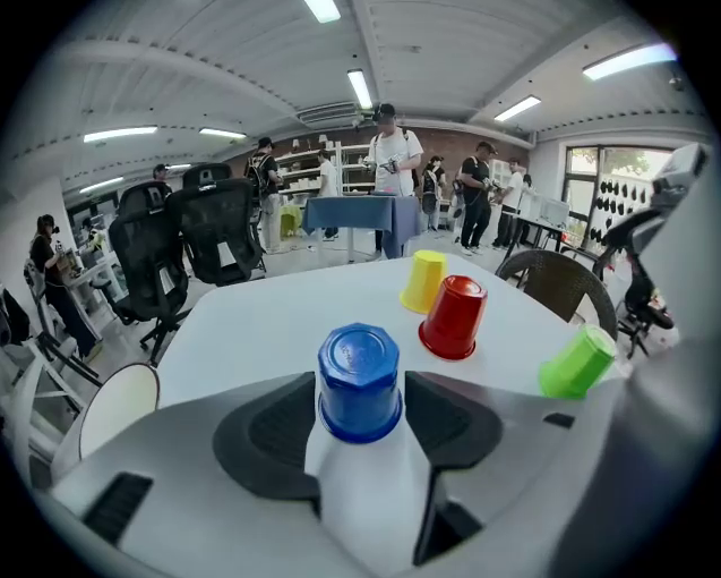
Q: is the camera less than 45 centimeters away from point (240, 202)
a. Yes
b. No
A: b
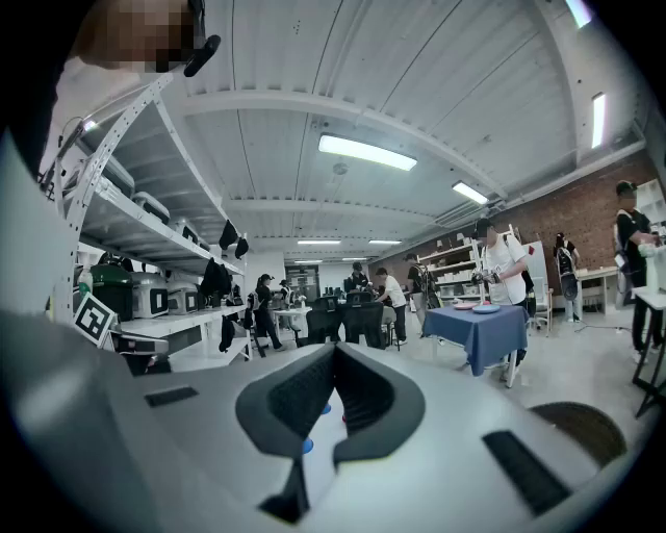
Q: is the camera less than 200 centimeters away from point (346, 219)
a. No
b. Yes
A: a
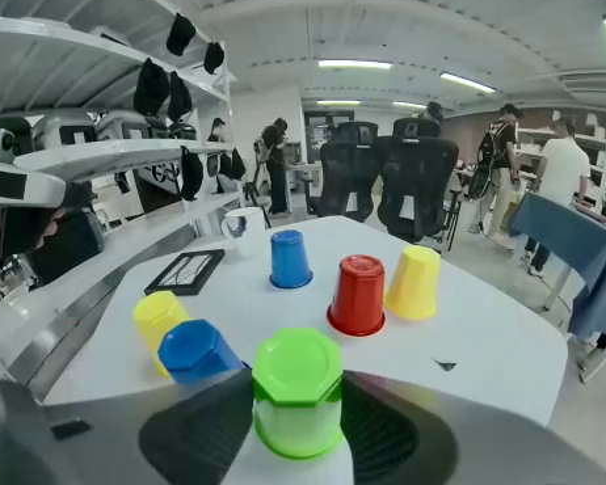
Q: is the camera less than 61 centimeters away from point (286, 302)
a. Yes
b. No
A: a
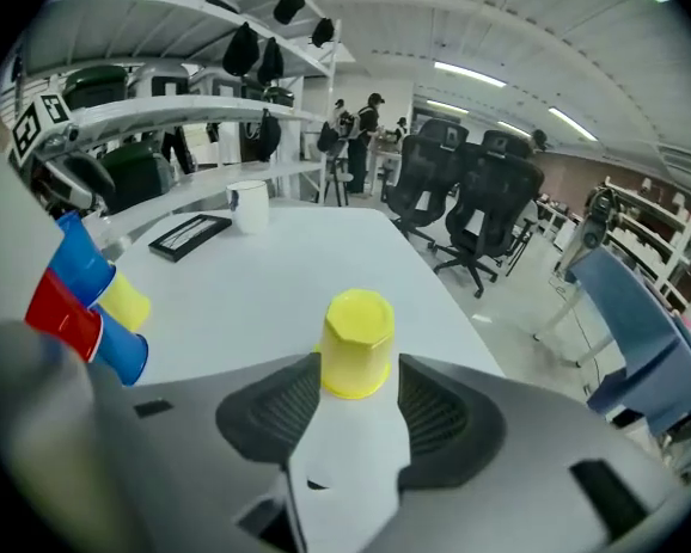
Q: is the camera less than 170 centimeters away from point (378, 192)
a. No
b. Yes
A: a
